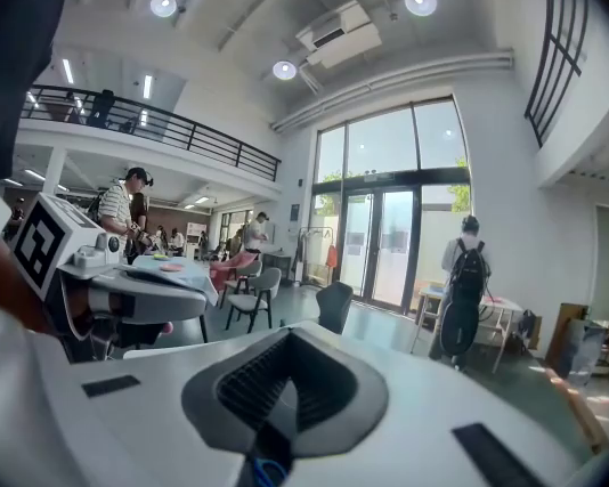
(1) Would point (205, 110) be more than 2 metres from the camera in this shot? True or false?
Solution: True
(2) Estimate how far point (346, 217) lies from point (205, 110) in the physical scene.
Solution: Approx. 4.44 metres
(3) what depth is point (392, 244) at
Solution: Approx. 3.18 metres
